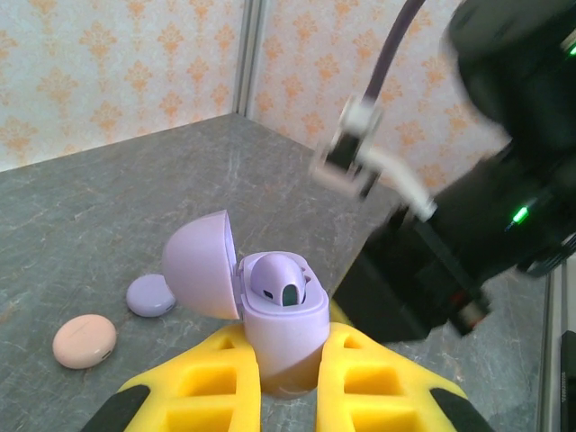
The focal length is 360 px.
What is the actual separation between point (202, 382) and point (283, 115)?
0.820 meters

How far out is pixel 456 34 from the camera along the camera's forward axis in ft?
0.487

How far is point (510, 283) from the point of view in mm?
521

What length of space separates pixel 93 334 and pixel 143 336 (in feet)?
0.151

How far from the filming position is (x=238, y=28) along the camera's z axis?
30.41 inches

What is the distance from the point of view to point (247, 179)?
0.613 meters

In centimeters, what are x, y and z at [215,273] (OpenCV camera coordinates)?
(-1.4, 1.2, 7.3)

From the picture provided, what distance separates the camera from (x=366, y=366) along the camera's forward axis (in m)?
0.069

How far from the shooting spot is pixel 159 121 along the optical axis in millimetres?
718

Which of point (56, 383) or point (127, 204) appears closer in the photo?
point (56, 383)

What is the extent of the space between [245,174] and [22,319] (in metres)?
0.386

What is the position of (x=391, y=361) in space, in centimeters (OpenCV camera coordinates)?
(2.1, 2.8, 6.9)

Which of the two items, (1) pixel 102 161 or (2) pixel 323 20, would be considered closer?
(1) pixel 102 161

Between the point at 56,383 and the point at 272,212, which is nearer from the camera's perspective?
the point at 56,383

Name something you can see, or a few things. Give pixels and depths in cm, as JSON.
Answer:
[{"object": "lilac charging case", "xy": [286, 328], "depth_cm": 7.3}, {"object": "closed lilac case", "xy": [150, 295], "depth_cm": 35.6}, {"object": "bench", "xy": [108, 207], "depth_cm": 48.1}, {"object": "closed pink case", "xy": [84, 340], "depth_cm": 30.4}, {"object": "lilac earbud", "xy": [278, 281], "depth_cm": 7.8}]

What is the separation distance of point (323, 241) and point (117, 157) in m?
0.371

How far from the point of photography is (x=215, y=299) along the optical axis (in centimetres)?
7.5

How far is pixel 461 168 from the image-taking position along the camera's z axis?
657 millimetres
